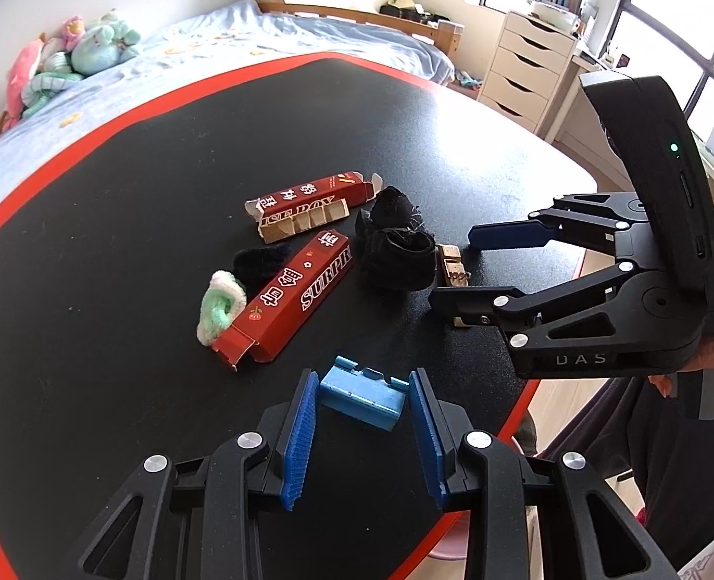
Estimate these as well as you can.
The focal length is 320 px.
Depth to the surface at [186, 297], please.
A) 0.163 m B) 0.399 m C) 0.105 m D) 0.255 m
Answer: A
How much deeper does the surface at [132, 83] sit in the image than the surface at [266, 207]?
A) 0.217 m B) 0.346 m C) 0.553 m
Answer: B
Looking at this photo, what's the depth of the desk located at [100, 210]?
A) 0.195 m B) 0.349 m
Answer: A
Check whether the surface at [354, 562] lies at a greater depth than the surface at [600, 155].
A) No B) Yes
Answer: A
